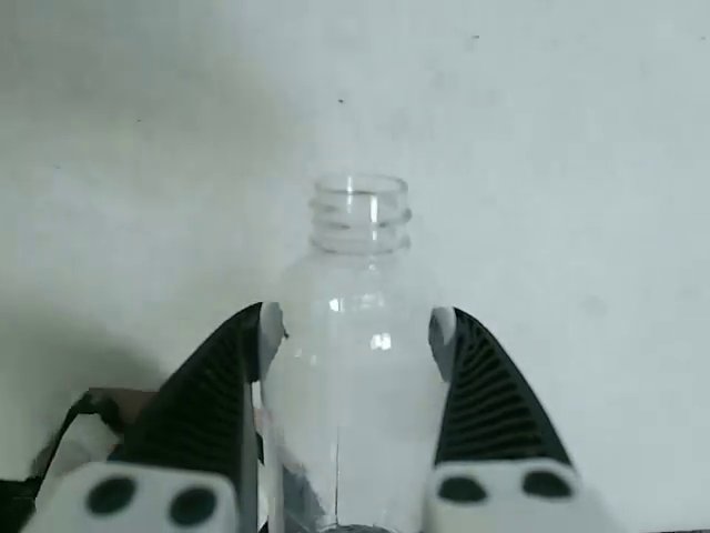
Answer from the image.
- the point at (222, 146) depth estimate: 19 centimeters
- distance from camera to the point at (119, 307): 21 centimeters
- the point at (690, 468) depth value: 25 centimeters
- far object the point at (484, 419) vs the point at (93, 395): the point at (93, 395)
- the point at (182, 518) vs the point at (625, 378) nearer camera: the point at (182, 518)
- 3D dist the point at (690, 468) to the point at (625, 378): 7 centimeters
